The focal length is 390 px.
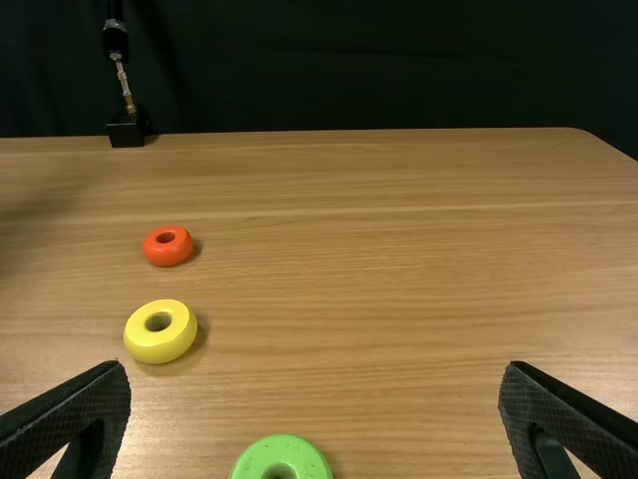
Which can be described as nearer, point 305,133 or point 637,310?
point 637,310

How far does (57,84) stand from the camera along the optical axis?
0.664 m

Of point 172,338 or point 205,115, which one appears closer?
point 172,338

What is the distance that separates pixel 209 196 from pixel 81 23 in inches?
16.53

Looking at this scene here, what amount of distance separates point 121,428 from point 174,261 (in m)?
0.261

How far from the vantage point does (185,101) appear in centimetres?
66.9

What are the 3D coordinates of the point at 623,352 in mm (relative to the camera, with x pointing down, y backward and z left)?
(79, -270, -219)

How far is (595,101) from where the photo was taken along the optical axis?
626 mm

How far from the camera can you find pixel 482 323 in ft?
0.959

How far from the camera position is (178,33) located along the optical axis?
609mm

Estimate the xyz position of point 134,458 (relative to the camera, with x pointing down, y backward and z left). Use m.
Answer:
(0.122, -0.215, 0.100)

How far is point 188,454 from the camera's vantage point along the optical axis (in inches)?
8.54

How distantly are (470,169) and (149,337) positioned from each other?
0.421 meters

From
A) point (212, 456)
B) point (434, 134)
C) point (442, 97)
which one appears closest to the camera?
point (212, 456)

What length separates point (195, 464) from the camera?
0.697ft

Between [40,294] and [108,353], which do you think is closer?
[108,353]

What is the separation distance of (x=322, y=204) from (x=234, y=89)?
1.123ft

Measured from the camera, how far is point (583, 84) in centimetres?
61.2

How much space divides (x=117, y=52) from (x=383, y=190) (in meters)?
0.409

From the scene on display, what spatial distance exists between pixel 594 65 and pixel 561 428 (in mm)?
726

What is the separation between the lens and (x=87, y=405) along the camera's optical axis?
3.12 inches

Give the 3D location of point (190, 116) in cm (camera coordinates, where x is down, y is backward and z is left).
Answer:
(-22.1, -68.3, 21.5)

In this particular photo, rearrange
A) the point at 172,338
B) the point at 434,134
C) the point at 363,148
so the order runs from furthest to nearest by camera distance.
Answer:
the point at 434,134
the point at 363,148
the point at 172,338
